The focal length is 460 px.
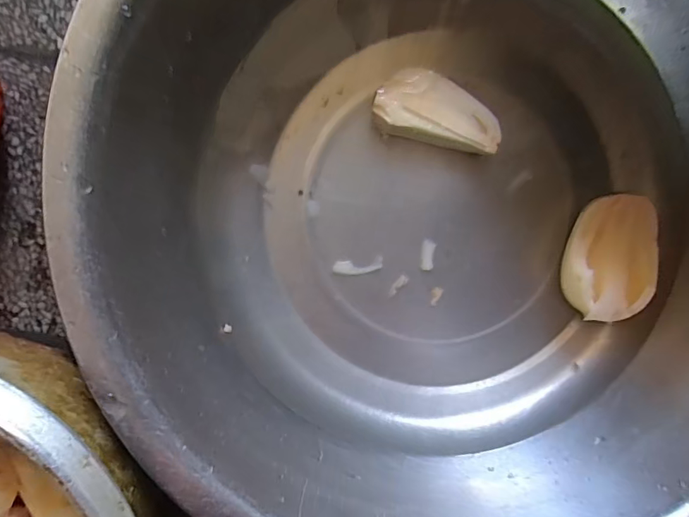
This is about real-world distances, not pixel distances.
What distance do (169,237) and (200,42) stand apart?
0.380ft

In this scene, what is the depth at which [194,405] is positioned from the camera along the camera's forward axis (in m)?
0.26

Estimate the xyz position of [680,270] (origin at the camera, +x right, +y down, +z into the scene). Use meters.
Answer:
(0.246, 0.009, 0.336)

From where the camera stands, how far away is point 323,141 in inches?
13.03

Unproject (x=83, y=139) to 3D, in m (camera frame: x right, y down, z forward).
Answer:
(-0.125, -0.057, 0.219)

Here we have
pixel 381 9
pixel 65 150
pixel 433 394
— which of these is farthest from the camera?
pixel 433 394

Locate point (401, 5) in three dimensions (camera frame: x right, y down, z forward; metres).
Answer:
(0.040, -0.176, 0.319)

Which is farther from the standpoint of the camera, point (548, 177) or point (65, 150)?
point (548, 177)

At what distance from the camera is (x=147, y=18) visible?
8.86 inches

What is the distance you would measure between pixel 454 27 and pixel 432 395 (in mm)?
270

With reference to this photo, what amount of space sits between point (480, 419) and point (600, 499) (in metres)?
0.09

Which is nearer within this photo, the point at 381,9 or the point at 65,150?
the point at 65,150

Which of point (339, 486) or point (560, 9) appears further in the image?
point (560, 9)

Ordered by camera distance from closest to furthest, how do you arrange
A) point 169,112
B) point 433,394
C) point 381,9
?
point 169,112 < point 381,9 < point 433,394

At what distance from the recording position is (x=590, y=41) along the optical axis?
326 millimetres

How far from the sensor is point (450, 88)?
1.030 feet

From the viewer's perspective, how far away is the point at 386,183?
335 mm

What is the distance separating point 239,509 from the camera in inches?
9.38

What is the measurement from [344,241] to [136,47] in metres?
0.18

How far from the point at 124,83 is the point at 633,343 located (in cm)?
37.4

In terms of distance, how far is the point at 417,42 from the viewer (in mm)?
329

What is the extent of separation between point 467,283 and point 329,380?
0.413 feet

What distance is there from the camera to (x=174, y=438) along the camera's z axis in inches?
9.27
